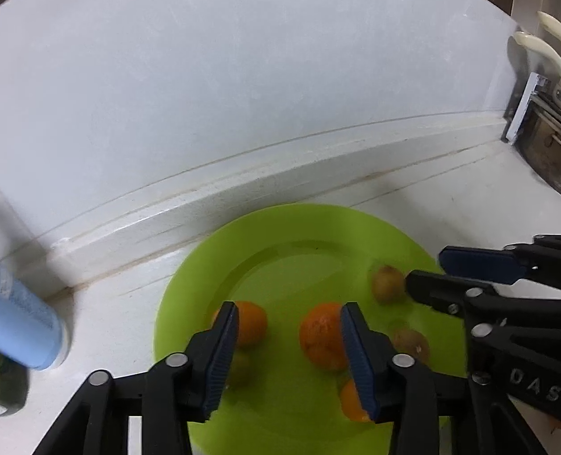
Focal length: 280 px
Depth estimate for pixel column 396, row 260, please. Looks like 20.3 cm.
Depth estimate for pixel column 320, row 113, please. Looks like 22.5 cm.
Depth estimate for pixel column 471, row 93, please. Looks like 28.8 cm.
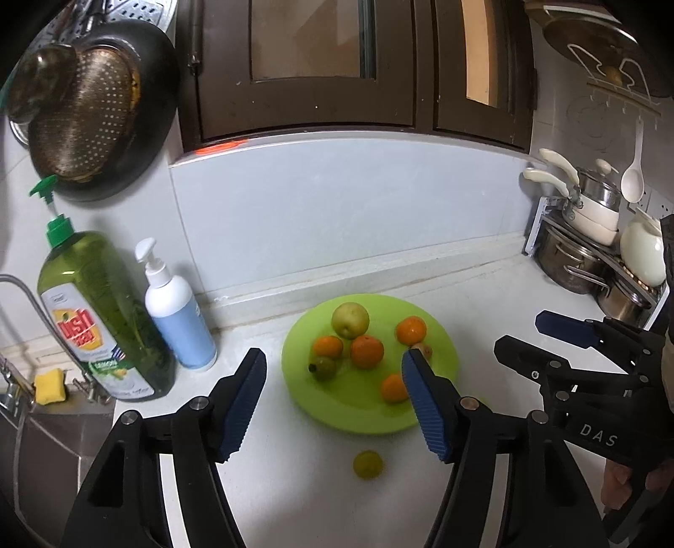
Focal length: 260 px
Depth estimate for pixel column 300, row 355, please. Looks like 30.8 cm.
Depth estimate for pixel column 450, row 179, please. Looks like 36.7 cm.
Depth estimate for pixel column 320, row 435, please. Looks like 24.1 cm.
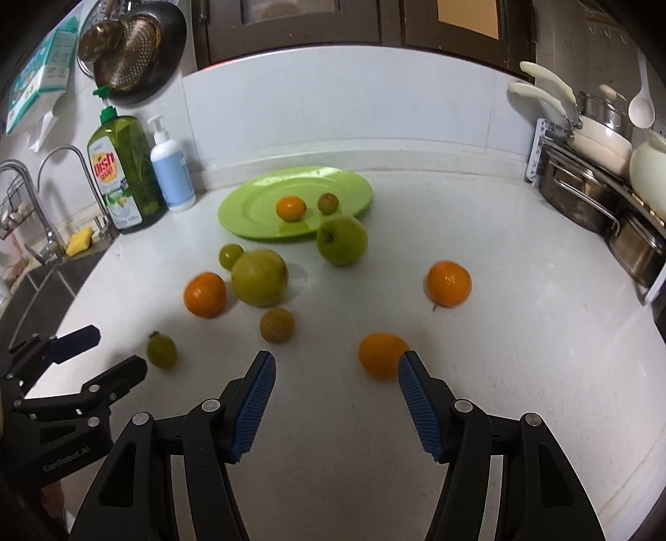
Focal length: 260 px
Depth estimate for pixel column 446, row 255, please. Looks like 26.2 cm.
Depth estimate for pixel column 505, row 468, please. Looks like 5.3 cm.
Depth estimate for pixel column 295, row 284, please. Looks like 24.1 cm.
